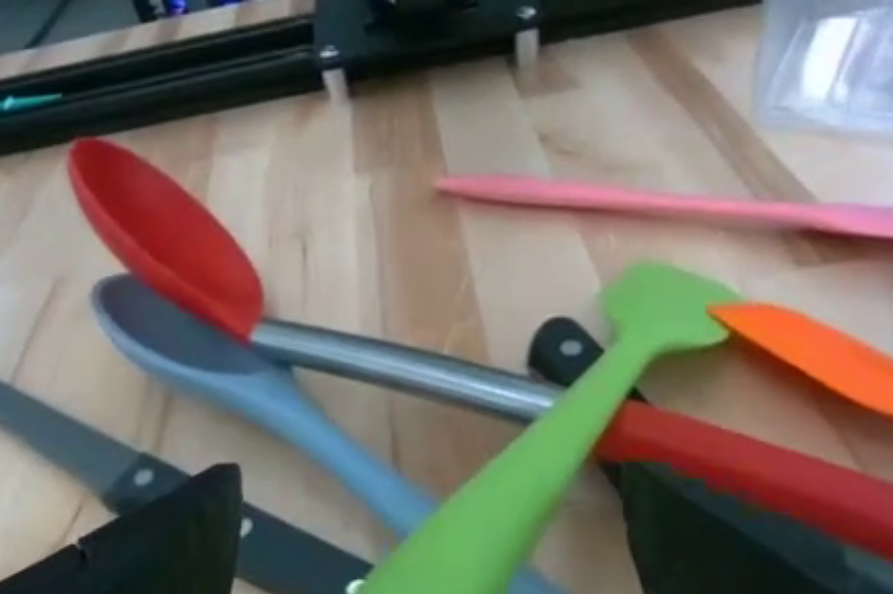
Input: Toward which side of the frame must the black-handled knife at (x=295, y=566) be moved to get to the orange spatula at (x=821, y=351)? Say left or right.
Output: right
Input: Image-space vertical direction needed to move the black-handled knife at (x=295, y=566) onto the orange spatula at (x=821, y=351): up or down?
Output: up
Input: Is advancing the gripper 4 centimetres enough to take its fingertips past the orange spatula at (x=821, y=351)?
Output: no
